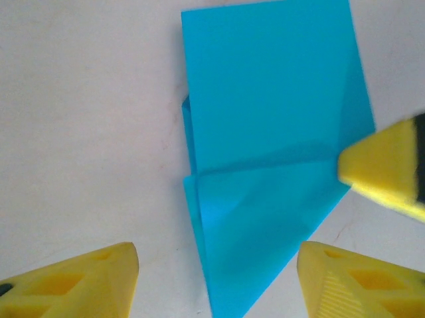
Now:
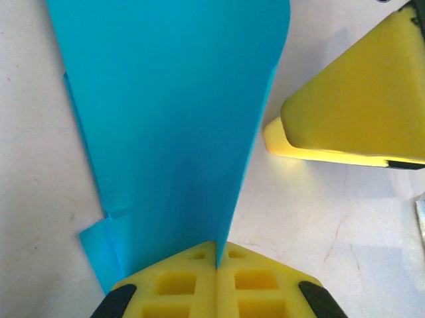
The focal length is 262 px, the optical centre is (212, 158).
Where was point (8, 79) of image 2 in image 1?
[102, 167]
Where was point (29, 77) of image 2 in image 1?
[111, 164]
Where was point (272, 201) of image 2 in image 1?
hidden
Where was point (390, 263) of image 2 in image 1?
[410, 259]
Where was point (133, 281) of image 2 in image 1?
on the gripper
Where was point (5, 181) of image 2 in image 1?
[106, 217]
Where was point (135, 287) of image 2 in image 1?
on the gripper
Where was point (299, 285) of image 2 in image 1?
on the gripper
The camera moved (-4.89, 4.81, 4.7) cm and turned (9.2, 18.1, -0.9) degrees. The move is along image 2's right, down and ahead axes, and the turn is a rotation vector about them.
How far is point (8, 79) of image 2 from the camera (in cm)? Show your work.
In image 1: (102, 167)
Lens distortion: small
Corrected for the turn = (102, 167) rotated by (-9.2, -18.1, 0.9) degrees = (-19, 214)
Shift in y = 214 - 79 = 135 px
Pixels from centre = 214 - 158 = 56 px
Depth = (focal length * move down - pixels from centre * move ahead) / shift = (262 * 4.81 - 56 * 4.7) / 135 = (1260.22 - 263.2) / 135 = 997.02 / 135 = 7.4 cm
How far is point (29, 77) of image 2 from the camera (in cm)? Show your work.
In image 1: (111, 164)
Lens distortion: small
Corrected for the turn = (111, 164) rotated by (-9.2, -18.1, 0.9) degrees = (-5, 210)
Shift in y = 210 - 77 = 133 px
Pixels from centre = 210 - 158 = 52 px
Depth = (focal length * move down - pixels from centre * move ahead) / shift = (262 * 4.81 - 52 * 4.7) / 133 = (1260.22 - 244.4) / 133 = 1015.82 / 133 = 7.6 cm
